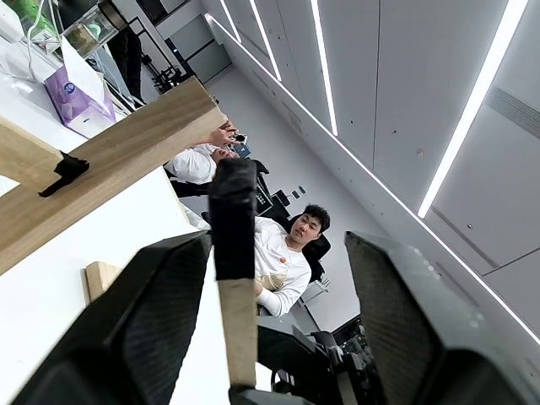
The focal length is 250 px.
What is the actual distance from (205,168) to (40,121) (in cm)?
98.5

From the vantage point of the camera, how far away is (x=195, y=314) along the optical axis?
0.09 metres

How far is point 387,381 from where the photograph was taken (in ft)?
0.23

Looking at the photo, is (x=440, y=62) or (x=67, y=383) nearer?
(x=67, y=383)

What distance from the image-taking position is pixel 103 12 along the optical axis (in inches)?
23.13

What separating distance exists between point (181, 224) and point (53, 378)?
0.62 meters

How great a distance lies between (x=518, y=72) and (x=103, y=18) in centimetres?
239.4

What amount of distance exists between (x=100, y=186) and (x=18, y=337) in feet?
0.49

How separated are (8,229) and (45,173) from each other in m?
0.04

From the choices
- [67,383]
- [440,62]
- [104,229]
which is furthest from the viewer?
[440,62]

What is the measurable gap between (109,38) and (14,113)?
42.5 centimetres

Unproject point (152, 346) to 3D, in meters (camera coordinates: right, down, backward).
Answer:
(-0.029, 0.030, -0.061)

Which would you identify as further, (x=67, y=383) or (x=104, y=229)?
(x=104, y=229)

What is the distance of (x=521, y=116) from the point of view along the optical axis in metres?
1.88

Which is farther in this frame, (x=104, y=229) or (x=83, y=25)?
(x=83, y=25)

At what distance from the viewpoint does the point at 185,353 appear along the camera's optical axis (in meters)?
0.08

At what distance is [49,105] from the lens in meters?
0.45

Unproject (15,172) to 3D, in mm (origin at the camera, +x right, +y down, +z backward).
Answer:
(-134, -25, -130)

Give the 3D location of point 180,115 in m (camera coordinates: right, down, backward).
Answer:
(-0.062, -0.069, -0.167)

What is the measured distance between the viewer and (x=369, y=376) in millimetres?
151

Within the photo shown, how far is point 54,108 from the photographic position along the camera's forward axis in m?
0.46

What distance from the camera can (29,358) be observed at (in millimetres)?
192

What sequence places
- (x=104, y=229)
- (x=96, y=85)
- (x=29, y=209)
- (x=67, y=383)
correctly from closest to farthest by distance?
(x=67, y=383) < (x=29, y=209) < (x=104, y=229) < (x=96, y=85)
